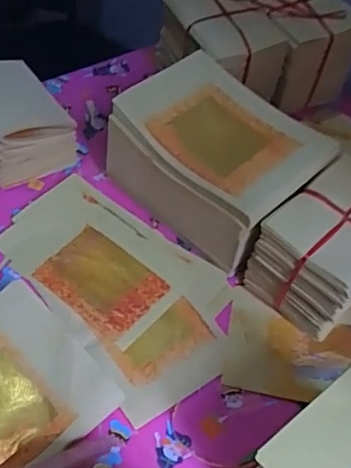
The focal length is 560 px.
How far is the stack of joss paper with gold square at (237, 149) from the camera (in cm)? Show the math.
Edges: (129, 88), (282, 205)
Real size: about 25.1 cm
Size in the image = sqrt((282 - 129)^2 + (205 - 88)^2) = 193 px
Distance from the camera = focal length * real size / size in the image = 560 * 25.1 / 193 = 72.8 cm
